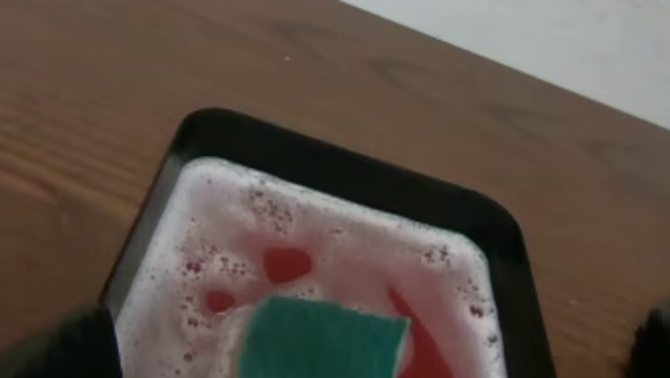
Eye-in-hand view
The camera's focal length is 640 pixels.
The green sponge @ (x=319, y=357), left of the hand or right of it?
left
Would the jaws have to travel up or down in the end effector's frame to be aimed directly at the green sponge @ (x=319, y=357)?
down
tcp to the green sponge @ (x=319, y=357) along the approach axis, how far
around 10.8 centimetres
